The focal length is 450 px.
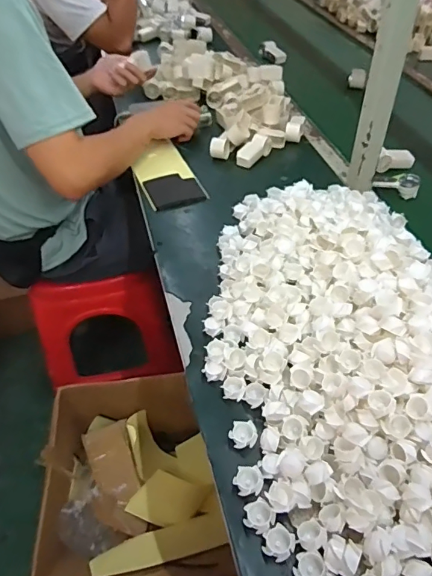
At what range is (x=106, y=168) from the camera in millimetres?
903

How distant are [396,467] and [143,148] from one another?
2.579ft

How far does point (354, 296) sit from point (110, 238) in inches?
25.73

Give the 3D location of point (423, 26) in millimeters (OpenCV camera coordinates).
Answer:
(460, -573, 1036)

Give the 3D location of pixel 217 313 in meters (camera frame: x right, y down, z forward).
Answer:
(0.002, 0.037, 0.643)

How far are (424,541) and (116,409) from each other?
78.2cm

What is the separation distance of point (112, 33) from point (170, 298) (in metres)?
1.080

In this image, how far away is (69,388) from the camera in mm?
982

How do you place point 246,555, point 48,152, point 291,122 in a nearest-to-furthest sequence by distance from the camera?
point 246,555
point 48,152
point 291,122

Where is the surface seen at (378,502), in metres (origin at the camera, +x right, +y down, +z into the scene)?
(0.162, 0.214, 0.421)

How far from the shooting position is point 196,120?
3.540 feet

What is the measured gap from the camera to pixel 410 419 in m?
0.461

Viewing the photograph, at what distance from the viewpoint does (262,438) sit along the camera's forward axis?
501mm

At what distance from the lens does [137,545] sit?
85.6 cm

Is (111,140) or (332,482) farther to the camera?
(111,140)

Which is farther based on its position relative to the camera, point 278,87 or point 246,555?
point 278,87

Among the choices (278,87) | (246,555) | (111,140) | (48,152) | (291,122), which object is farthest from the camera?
(278,87)

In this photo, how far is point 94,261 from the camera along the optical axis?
108.7 cm

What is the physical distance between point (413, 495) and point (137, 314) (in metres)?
0.948

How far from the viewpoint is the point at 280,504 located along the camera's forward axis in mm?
441

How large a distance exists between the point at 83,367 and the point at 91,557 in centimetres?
93.2

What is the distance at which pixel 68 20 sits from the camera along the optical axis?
139.3 cm

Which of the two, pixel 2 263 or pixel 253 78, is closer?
pixel 2 263
